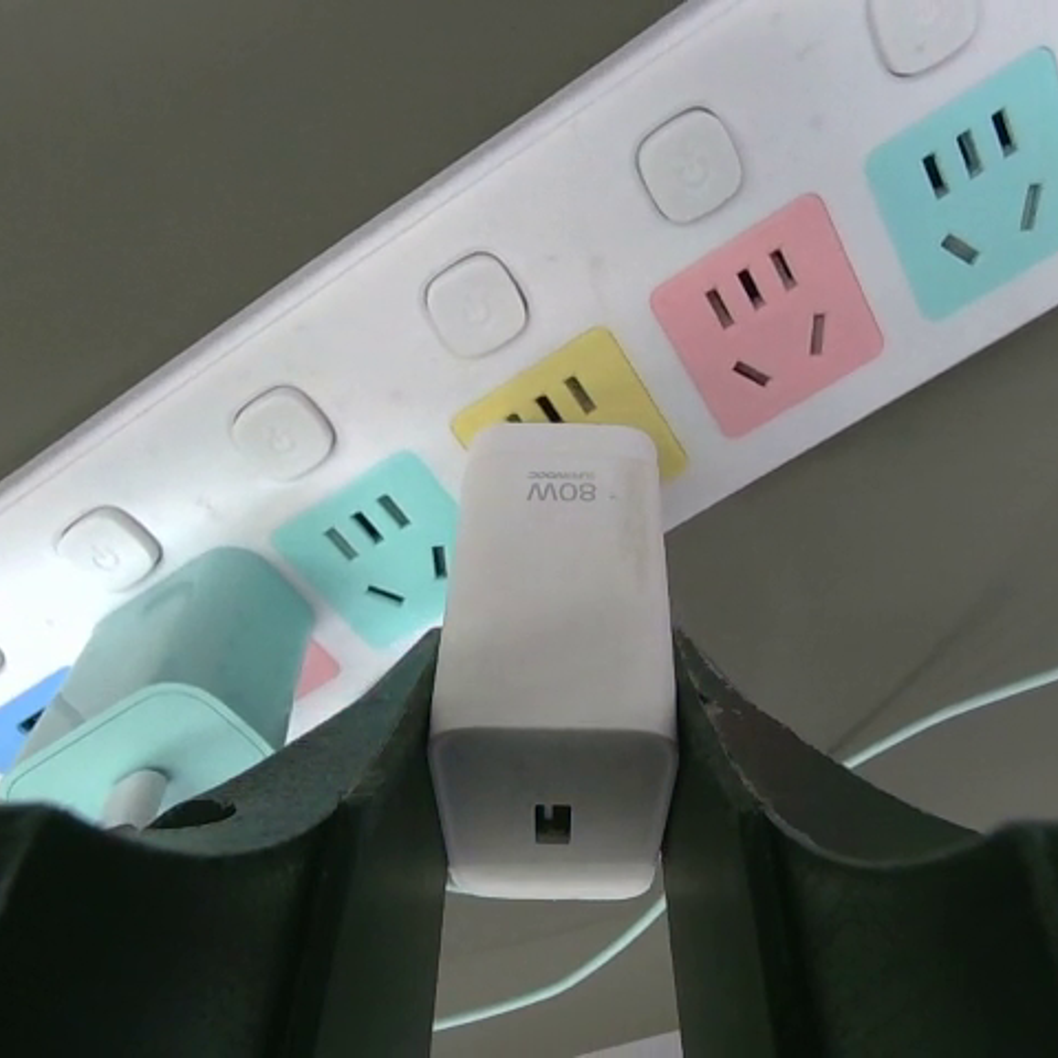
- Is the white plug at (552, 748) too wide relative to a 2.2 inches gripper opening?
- no
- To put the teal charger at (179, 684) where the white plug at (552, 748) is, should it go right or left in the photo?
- right
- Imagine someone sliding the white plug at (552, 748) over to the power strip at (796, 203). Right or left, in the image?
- right
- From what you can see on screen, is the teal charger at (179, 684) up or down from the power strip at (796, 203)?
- down
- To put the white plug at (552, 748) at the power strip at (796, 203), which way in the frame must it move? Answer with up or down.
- up
